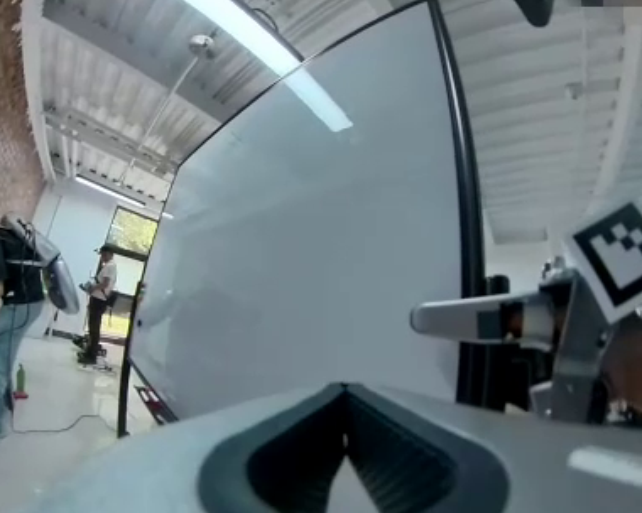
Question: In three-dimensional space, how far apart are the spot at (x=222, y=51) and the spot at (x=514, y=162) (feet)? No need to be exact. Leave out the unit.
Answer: 9

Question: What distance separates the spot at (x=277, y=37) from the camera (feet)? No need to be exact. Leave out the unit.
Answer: 3

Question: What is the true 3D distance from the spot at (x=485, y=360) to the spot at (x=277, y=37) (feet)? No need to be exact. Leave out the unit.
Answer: 5

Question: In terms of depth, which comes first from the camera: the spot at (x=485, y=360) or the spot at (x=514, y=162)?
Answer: spot at (x=485, y=360)

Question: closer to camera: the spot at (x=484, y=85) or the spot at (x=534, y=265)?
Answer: spot at (x=484, y=85)

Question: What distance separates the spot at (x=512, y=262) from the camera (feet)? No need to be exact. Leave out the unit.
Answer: 11

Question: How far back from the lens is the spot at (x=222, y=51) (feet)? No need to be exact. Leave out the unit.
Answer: 5

